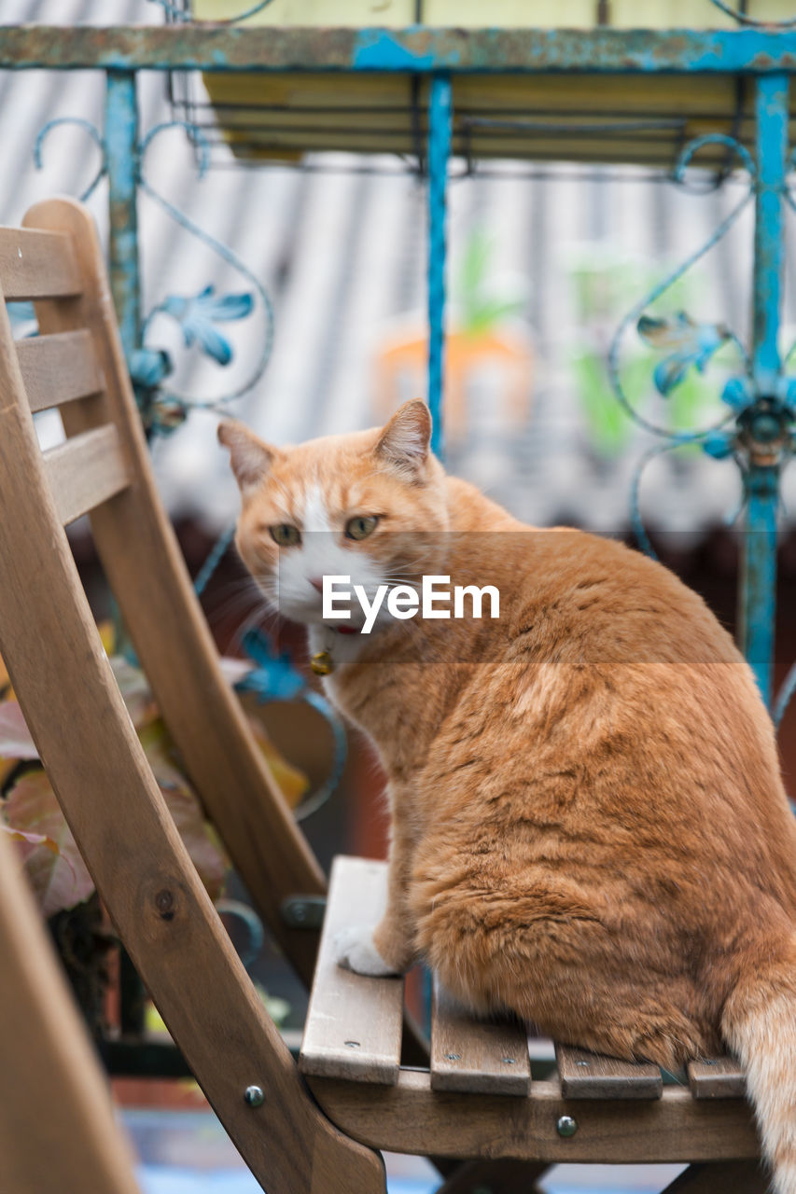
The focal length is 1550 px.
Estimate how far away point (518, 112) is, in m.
1.26
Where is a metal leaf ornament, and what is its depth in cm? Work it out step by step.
Position in the image: (207, 319)
Edge pixels: (161, 305), (243, 318)
Size in pixels = sqrt((243 - 161)^2 + (318 - 305)^2) = 83 px
Actual size ≈ 6.5 cm
Distance = focal length * actual size / size in pixels = 1550 * 6.5 / 83 = 121.4 cm
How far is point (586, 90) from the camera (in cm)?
123.2
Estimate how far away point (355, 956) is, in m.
1.10
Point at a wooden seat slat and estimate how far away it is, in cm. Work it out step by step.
Position in the image: (349, 996)
Edge pixels: (352, 1077), (354, 860)
Size in pixels = sqrt((354 - 352)^2 + (1077 - 860)^2) = 217 px
Actual size ≈ 14.6 cm
Distance = focal length * actual size / size in pixels = 1550 * 14.6 / 217 = 104.3 cm
